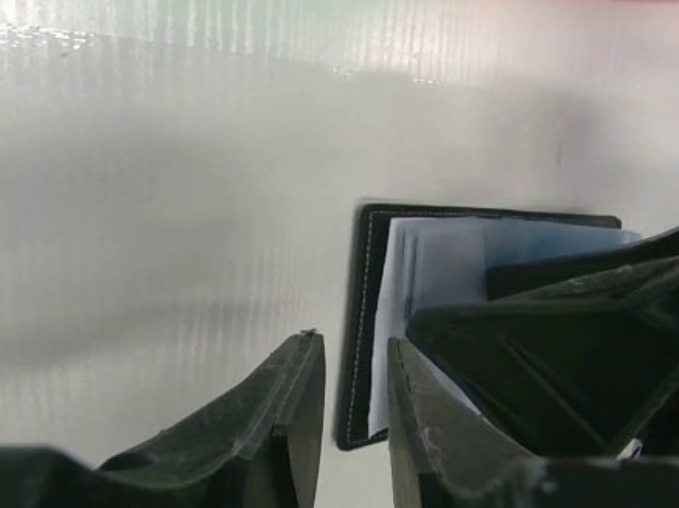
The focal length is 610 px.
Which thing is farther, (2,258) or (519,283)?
(519,283)

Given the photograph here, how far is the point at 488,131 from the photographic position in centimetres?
26.5

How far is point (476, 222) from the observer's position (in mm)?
263

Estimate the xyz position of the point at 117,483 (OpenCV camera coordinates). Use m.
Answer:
(-0.015, 0.016, 0.042)

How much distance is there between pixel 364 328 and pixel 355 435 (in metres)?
0.05

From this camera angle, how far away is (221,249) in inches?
8.39

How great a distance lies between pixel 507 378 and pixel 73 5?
0.17 m

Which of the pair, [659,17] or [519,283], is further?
[659,17]

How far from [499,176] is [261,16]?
12.8 centimetres

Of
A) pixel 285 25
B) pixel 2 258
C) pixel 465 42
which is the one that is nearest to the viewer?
pixel 2 258

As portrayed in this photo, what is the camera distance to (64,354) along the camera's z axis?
194 millimetres

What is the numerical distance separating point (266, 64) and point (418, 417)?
0.15 m

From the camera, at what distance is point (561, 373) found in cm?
18.7

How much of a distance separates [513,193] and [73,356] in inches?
7.68

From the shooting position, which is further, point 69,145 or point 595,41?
point 595,41

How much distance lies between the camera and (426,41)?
239mm

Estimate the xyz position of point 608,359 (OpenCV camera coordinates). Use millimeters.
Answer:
(80, 32, 176)

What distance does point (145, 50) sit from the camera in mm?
188

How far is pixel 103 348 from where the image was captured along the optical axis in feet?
0.65

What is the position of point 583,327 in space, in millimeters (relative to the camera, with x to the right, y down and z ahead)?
(74, 22, 181)

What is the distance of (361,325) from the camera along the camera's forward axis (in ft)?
0.80

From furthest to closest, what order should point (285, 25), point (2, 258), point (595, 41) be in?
point (595, 41) → point (285, 25) → point (2, 258)

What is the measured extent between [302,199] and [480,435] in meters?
0.15
